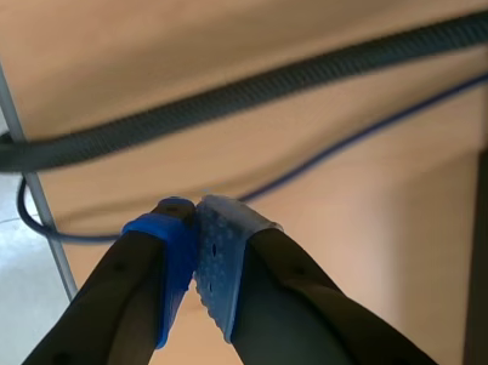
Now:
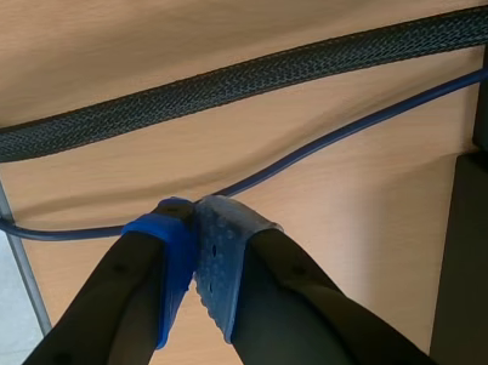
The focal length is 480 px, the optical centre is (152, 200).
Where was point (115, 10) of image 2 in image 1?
[148, 27]
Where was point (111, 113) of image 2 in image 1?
[147, 121]
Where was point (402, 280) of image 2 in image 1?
[431, 277]
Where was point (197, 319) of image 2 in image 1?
hidden
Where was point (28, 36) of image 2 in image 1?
[68, 55]
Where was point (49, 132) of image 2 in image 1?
[90, 141]
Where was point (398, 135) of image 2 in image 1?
[420, 134]
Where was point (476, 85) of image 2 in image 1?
out of view
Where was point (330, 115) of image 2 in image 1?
[353, 117]
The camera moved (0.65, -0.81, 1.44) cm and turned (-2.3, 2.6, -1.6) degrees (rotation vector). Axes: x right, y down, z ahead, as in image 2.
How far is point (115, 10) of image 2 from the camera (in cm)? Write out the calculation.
Same point in image 1: (148, 27)
Lens distortion: small
Without the rotation = (148, 27) rotated by (2.3, -2.6, 1.6) degrees = (131, 4)
Shift in x = 131 - 115 = 16 px
Pixels from centre = 131 - 152 = -21 px
Depth = (focal length × move right - pixels from centre × move ahead) / shift = (480 × 0.65 - (-21) × 1.44) / 16 = (312 - (-30.24)) / 16 = 342.24 / 16 = 21.4 cm
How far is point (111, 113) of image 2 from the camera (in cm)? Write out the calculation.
Same point in image 1: (147, 121)
Lens distortion: small
Without the rotation = (147, 121) rotated by (2.3, -2.6, 1.6) degrees = (128, 101)
Shift in x = 128 - 111 = 17 px
Pixels from centre = 128 - 152 = -24 px
Depth = (focal length × move right - pixels from centre × move ahead) / shift = (480 × 0.65 - (-24) × 1.44) / 17 = (312 - (-34.56)) / 17 = 346.56 / 17 = 20.4 cm
